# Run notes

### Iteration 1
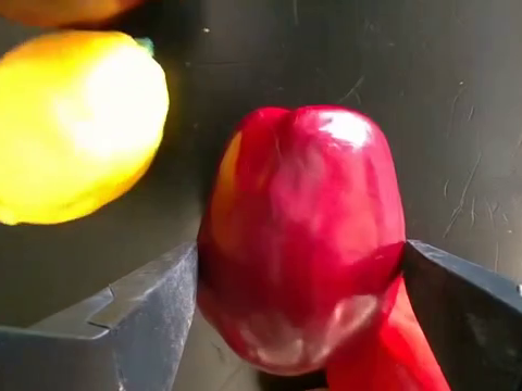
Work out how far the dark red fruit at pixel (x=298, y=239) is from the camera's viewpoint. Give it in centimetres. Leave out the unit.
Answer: 10

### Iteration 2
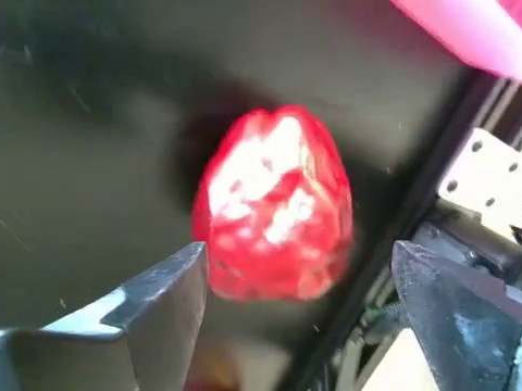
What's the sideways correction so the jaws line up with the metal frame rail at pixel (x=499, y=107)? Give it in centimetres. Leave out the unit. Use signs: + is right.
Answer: 14

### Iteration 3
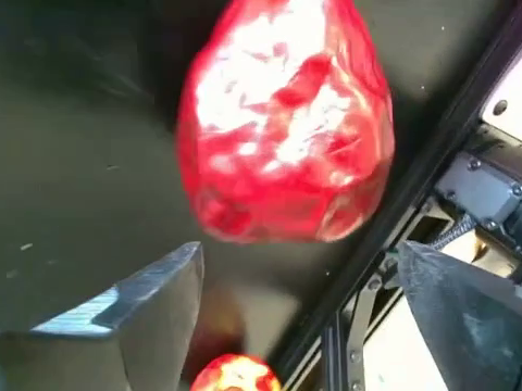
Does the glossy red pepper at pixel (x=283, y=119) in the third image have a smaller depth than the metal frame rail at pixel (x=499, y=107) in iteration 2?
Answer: Yes.

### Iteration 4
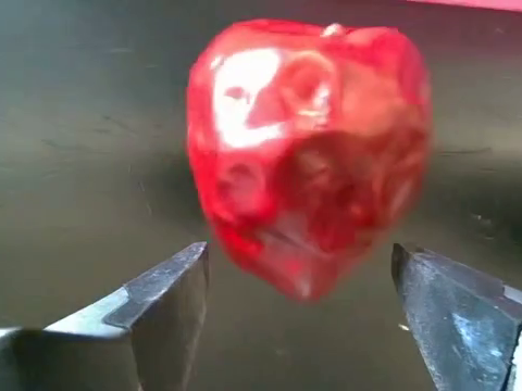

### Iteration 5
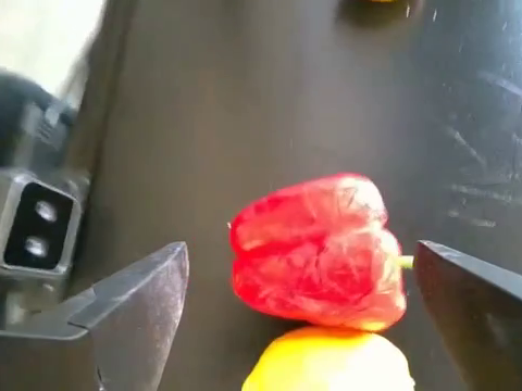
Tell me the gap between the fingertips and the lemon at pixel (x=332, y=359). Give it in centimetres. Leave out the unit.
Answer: 6

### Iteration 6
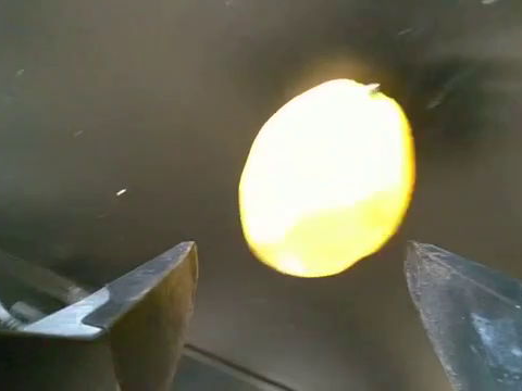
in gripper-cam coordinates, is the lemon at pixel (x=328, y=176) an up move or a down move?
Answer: up
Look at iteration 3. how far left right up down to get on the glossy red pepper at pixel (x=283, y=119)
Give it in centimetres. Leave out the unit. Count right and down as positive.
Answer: [-1, -4]
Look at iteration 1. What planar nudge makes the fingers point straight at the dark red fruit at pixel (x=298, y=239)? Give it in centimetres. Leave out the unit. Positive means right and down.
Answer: [0, -1]
